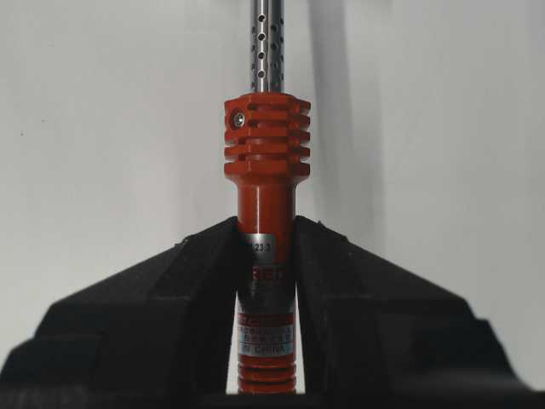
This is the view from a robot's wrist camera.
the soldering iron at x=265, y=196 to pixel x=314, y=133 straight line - 2.4 in.
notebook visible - NO.
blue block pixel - Blue block not visible.
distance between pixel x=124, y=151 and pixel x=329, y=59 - 3.2 in.
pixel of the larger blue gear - Not in frame.
